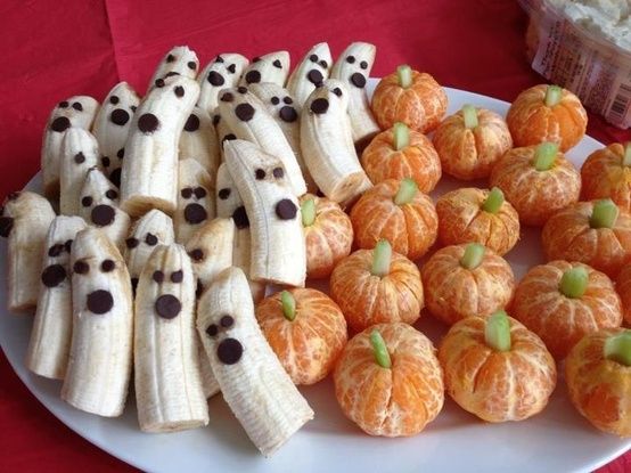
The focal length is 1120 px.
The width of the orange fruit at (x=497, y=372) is 5.5 centimeters.
